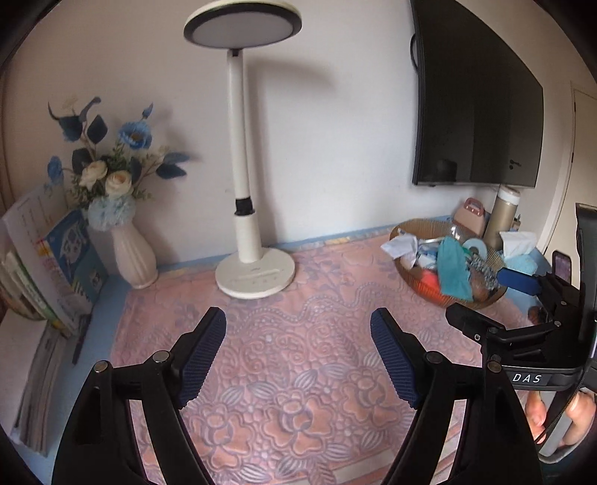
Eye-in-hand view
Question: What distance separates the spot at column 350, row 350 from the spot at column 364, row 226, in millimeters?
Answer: About 362 millimeters

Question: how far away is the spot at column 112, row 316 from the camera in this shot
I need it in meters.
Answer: About 0.341 meters

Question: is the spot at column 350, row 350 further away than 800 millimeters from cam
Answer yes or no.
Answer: No

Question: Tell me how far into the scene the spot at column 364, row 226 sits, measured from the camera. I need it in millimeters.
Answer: About 585 millimeters

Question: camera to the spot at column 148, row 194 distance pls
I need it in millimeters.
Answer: About 391 millimeters

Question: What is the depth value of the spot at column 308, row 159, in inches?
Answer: About 17.6 inches

